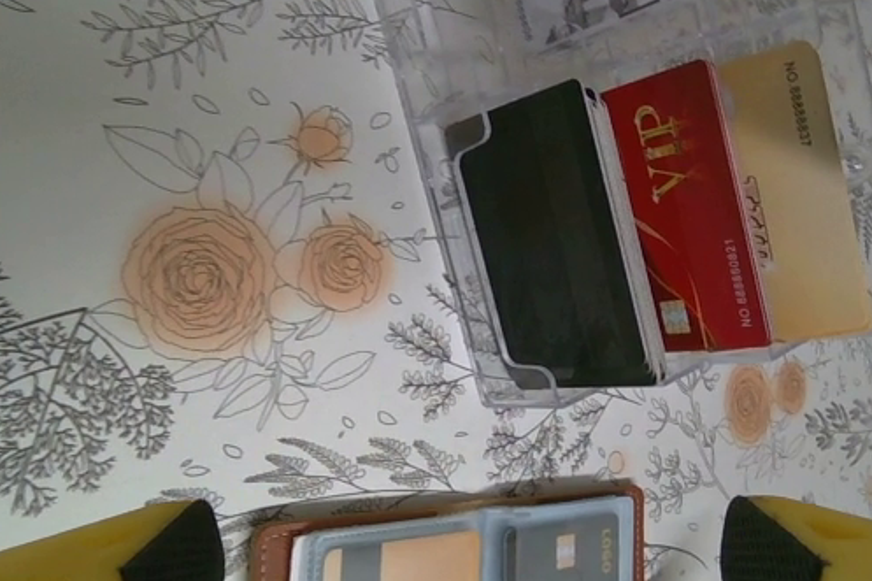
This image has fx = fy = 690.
Is the claw right of the red card near (688,200)? True or false?
=> False.
Using the wrist camera's axes, express the position of the gold card near (793,192) relative to the red card near (688,200) as left/right, up/down and forward/back distances.
=> Right: 3cm / up: 0cm / back: 1cm.
